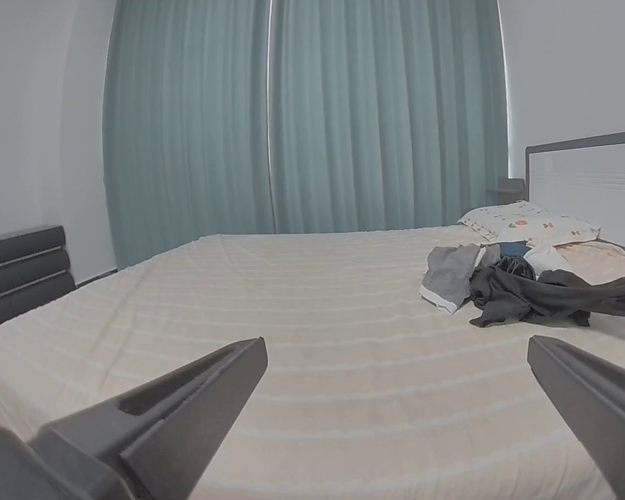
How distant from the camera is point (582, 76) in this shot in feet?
2.305

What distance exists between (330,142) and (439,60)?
967 mm

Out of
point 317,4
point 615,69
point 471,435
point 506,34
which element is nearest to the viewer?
point 471,435

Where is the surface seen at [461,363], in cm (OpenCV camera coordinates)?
(24.8, 21.0, 44.8)

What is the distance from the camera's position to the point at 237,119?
6.483 feet

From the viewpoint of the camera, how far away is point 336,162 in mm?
1903

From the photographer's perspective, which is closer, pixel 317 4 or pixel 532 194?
pixel 532 194

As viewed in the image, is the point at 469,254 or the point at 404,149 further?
the point at 404,149

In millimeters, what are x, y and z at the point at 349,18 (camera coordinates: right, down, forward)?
(168, -1602, 1599)

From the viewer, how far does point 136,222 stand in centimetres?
243.3

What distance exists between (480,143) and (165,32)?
2687 mm

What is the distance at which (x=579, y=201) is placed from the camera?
34.30 inches

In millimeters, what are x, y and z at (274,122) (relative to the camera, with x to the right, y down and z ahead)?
(-299, -874, 1921)

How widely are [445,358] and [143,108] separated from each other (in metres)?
2.706

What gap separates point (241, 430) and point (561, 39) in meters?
1.791

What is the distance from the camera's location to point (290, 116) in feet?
6.192

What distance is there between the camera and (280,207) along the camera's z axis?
2.081m

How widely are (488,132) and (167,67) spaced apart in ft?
8.393

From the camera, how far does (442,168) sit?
5.765 feet

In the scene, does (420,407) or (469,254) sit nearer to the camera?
(420,407)

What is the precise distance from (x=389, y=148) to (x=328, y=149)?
1.383ft

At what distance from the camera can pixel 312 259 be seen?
46.52 inches

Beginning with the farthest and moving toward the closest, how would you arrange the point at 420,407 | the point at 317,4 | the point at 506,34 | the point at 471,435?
the point at 317,4, the point at 506,34, the point at 420,407, the point at 471,435
